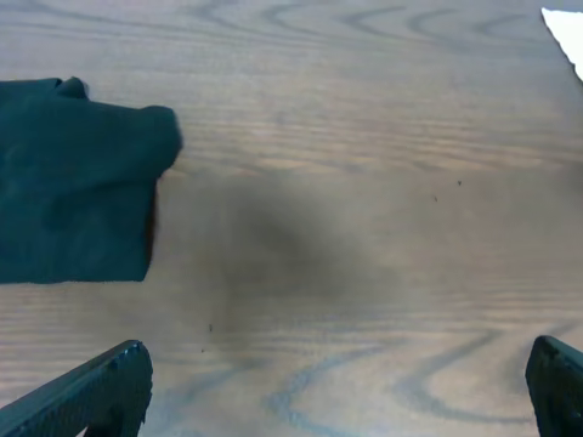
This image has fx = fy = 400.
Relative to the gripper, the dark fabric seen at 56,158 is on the left.
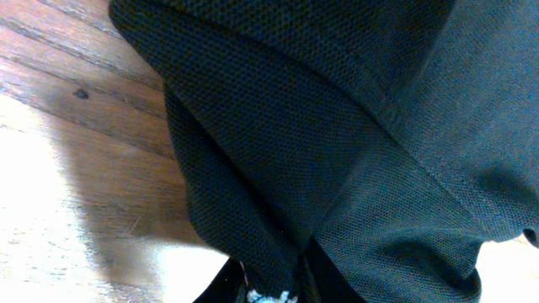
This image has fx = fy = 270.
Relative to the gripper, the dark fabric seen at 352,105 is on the right.
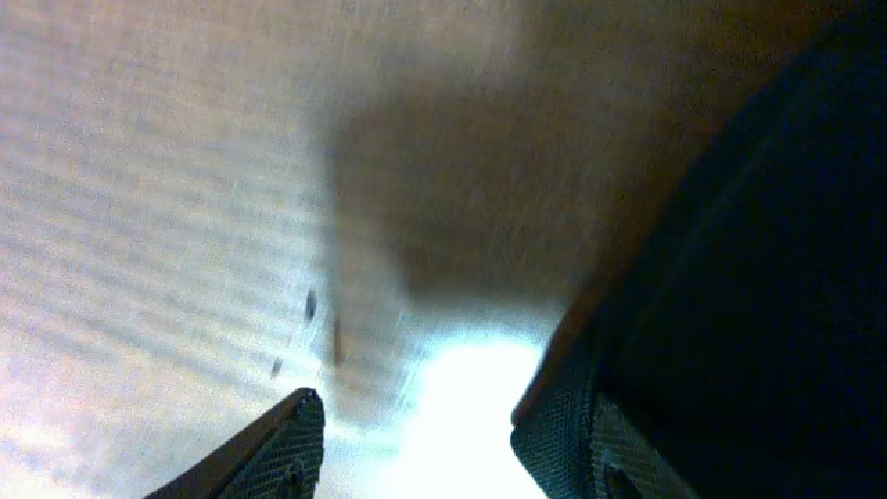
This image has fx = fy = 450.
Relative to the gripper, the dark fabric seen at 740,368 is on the right.
